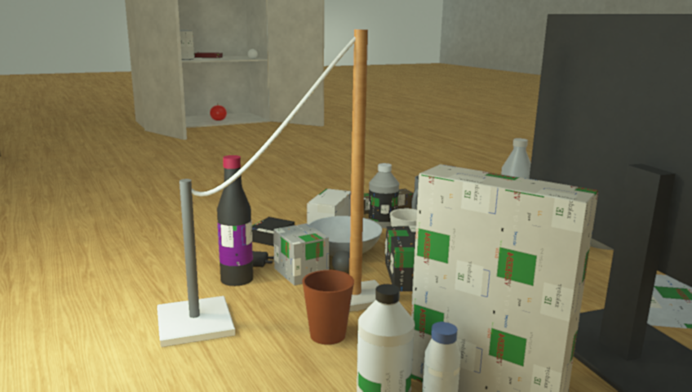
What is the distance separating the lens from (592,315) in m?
0.938

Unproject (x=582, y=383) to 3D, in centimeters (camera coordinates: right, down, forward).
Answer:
(31.7, 25.2, 77.9)

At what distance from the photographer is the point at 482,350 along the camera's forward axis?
2.327 ft

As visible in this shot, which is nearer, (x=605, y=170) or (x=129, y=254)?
(x=605, y=170)

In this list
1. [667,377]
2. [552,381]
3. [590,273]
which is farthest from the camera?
[590,273]

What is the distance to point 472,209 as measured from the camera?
0.672 m

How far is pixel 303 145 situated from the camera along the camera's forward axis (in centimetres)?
218.6

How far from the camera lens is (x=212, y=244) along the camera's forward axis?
1230 millimetres

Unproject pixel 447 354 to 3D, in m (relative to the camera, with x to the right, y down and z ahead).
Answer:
(0.119, 0.186, 0.680)

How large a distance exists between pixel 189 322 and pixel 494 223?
495mm

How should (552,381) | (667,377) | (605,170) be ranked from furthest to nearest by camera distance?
(605,170), (667,377), (552,381)

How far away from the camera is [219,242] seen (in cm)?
102.9

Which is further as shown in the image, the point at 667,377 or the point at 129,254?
the point at 129,254

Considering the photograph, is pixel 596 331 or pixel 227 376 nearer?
pixel 227 376

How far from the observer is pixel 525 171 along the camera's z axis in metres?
1.255

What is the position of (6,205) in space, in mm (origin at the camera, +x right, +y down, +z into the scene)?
(-852, 24, 1457)

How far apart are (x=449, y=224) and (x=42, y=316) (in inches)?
26.45

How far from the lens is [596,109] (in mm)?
865

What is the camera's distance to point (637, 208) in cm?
77.4

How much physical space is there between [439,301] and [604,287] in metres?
0.487

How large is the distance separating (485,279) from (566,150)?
1.178 feet

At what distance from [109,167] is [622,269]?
1.543m

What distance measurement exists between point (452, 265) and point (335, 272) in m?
0.239
